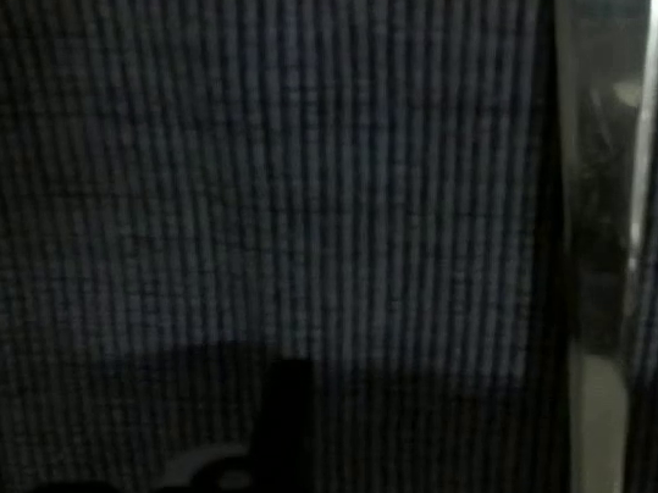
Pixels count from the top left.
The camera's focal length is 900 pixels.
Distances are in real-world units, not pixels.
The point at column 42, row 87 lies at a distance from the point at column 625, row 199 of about 0.096 m.
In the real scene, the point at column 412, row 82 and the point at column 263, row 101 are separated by 0.024 m, point to point.
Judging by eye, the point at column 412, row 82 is 0.143 m from the camera.
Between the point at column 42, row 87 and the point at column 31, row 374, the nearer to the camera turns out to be the point at column 42, row 87.
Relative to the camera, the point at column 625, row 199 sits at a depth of 0.140 m.
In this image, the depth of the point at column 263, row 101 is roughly 0.148 m.
